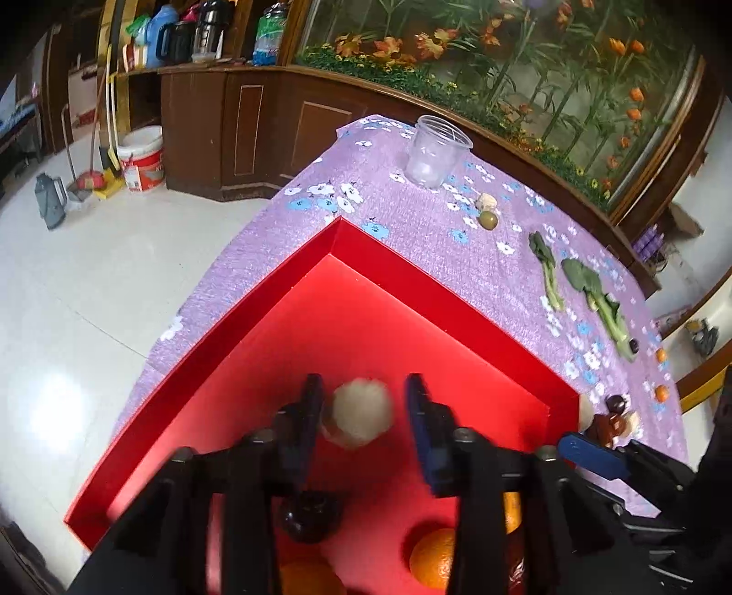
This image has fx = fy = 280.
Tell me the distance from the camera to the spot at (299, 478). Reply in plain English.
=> From the viewpoint of this photo, the spot at (299, 478) is 68 mm away.
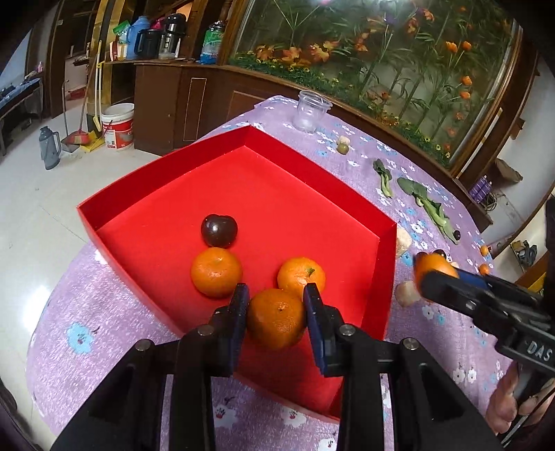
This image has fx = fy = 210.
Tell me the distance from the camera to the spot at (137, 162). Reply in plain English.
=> From the viewpoint of this photo, the spot at (137, 162) is 1279 mm away.
